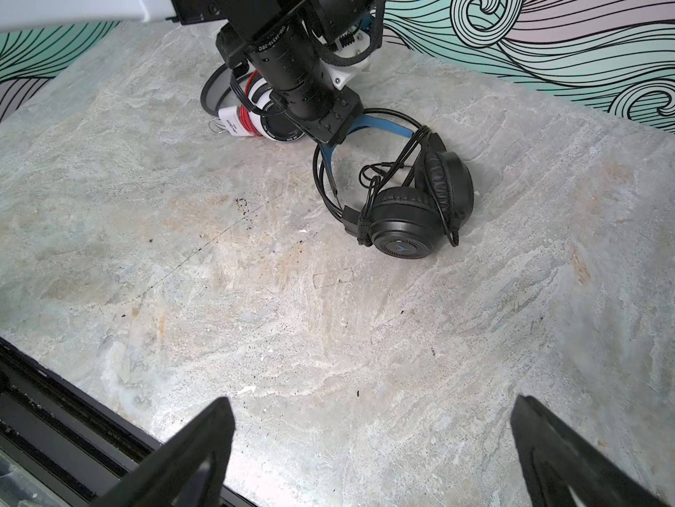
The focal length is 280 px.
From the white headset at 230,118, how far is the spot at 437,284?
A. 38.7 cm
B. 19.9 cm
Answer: A. 38.7 cm
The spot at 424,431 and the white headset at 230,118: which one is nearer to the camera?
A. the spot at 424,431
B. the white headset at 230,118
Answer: A. the spot at 424,431
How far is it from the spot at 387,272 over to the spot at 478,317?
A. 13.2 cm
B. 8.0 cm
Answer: A. 13.2 cm
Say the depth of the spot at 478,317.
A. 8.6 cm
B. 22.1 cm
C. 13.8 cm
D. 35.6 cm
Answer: D. 35.6 cm
